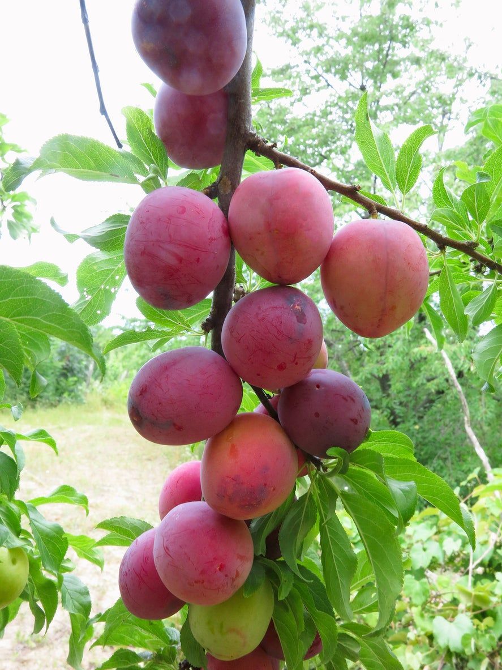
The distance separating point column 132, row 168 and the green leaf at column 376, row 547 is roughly 18 centimeters.
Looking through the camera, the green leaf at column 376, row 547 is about 28 centimeters away.
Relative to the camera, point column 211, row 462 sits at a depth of 27 centimeters.
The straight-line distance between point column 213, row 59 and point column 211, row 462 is 15 centimeters.
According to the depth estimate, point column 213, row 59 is 26 centimeters from the camera.
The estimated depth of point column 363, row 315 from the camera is 27 centimeters.
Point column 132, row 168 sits 30 centimeters from the camera.
